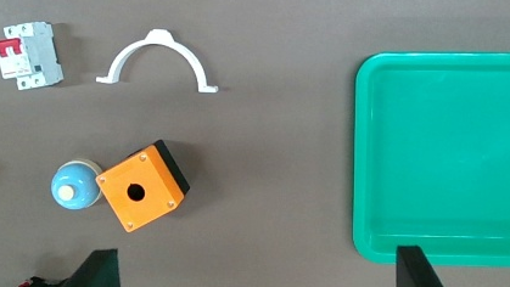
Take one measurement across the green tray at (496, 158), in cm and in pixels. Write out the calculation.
True size ≈ 25.7 cm
Opposite edges: (496, 264), (500, 54)
Size in the image = √((500 − 496)² + (264 − 54)²) = 210 px
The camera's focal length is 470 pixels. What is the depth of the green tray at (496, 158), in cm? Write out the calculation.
Depth = focal length × true size ÷ size in the image = 470 × 25.7 ÷ 210 = 57.5 cm
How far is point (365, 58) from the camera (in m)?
0.57
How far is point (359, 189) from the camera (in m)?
0.57
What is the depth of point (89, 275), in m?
0.13
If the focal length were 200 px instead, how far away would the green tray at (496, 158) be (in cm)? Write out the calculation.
Depth = focal length × true size ÷ size in the image = 200 × 25.7 ÷ 210 = 24.5 cm
